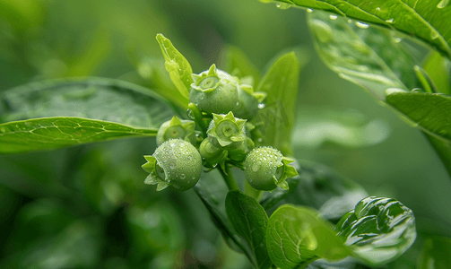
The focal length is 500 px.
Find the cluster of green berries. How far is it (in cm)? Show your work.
Position in the image: (216, 138)
Edges: (144, 156), (291, 160)
Size in the image = sqrt((291 - 144)**2 + (160 - 156)**2) = 147 px
True size ~ 2.9 cm
Distance from the camera = focal length * true size / size in the image = 500 * 2.9 / 147 = 9.9 cm
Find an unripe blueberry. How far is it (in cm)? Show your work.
Position in the image: (174, 166)
Edges: (146, 171), (201, 159)
Size in the image = sqrt((201 - 146)**2 + (171 - 159)**2) = 56 px
True size ~ 1.1 cm
Distance from the camera = focal length * true size / size in the image = 500 * 1.1 / 56 = 9.8 cm
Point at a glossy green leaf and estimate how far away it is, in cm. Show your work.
Position in the image: (363, 54)
Edges: (307, 20), (419, 85)
Size in the image = sqrt((419 - 307)**2 + (85 - 20)**2) = 129 px
True size ~ 3.3 cm
Distance from the camera = focal length * true size / size in the image = 500 * 3.3 / 129 = 12.8 cm
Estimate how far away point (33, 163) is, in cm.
16.9
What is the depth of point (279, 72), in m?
0.121
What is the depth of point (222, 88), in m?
0.100
